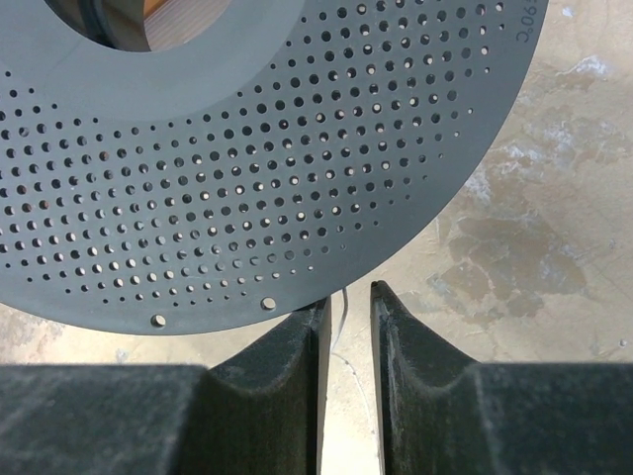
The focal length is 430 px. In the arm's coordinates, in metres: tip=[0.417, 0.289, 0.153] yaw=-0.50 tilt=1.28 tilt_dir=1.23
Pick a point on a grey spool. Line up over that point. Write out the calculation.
Grey spool: at (172, 188)
Spot straight below the gripper: (349, 288)
Error right in the image ≈ -0.016 m
Error up in the image ≈ 0.013 m
Image right, in the arm's axes = (cos(yaw), sin(yaw)) = (cos(-0.50), sin(-0.50)) = (0.878, -0.479)
Image up, in the arm's axes = (-sin(yaw), cos(yaw)) = (0.479, 0.878)
Move = error right × image right + error up × image up = -0.016 × (0.878, -0.479) + 0.013 × (0.479, 0.878) = (-0.008, 0.019) m
Goal = tip + move = (0.417, 0.289) + (-0.008, 0.019) = (0.409, 0.308) m
Length of the move = √((-0.008)² + 0.019²) = 0.021 m
Already lined up (within 0.02 m)? 0.021 ≥ 0.02, so no
